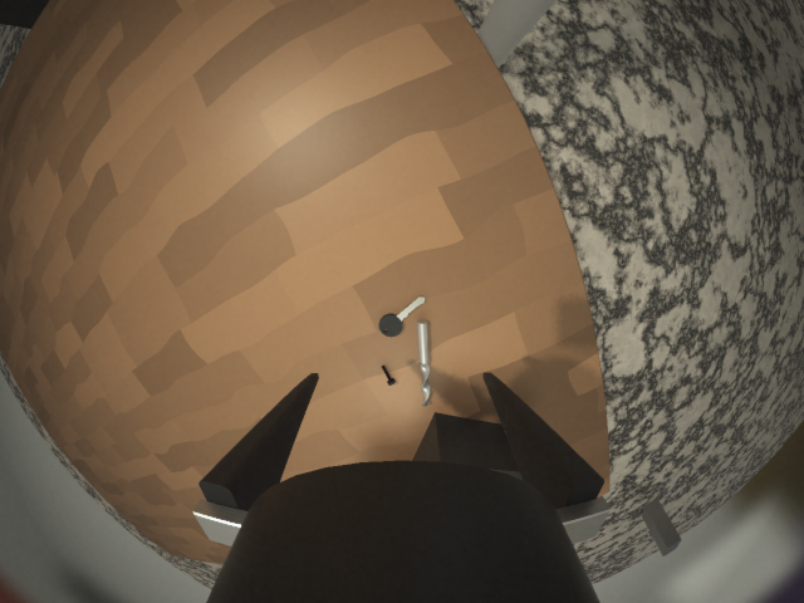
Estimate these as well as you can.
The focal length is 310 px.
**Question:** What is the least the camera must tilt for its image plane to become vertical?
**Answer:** 70 deg

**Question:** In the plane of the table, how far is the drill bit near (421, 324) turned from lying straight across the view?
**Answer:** 86 deg

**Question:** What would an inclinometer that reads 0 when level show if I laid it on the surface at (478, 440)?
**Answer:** 90 deg

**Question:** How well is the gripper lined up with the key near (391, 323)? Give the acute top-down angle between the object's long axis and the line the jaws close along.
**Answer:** 51 deg

